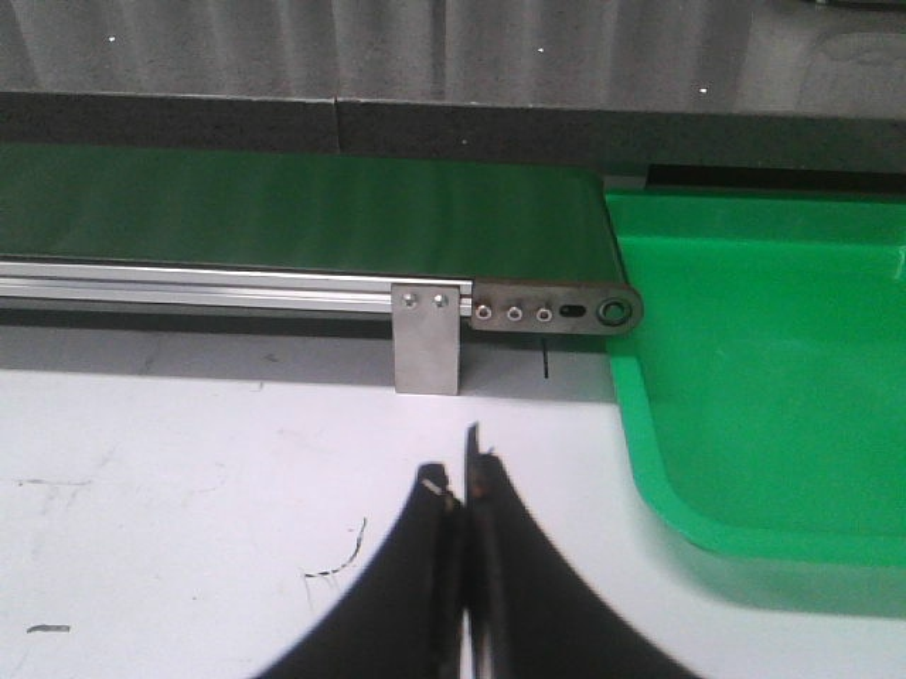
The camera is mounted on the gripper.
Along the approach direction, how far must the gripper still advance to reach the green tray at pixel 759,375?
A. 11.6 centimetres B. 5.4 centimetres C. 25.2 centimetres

C. 25.2 centimetres

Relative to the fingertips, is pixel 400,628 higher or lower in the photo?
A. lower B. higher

A. lower

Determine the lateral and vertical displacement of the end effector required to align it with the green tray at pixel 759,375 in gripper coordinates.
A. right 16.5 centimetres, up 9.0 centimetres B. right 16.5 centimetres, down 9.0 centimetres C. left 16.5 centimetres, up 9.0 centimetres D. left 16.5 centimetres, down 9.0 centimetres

B. right 16.5 centimetres, down 9.0 centimetres

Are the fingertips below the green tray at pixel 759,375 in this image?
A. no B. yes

B. yes

